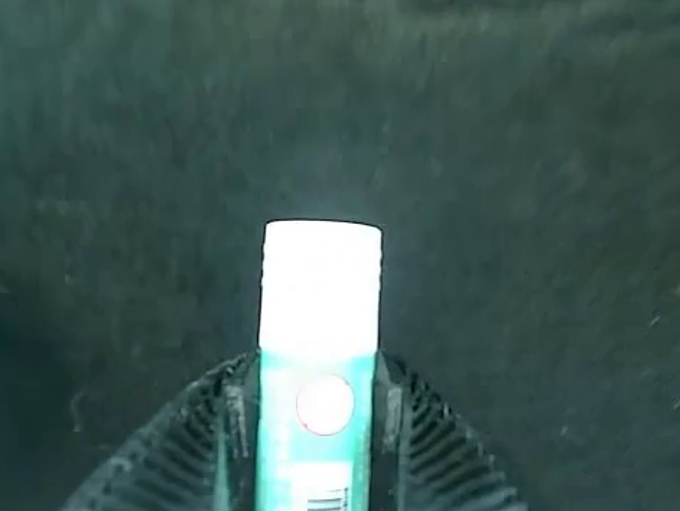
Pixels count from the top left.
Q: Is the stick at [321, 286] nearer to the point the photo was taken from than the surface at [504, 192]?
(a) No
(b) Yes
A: b
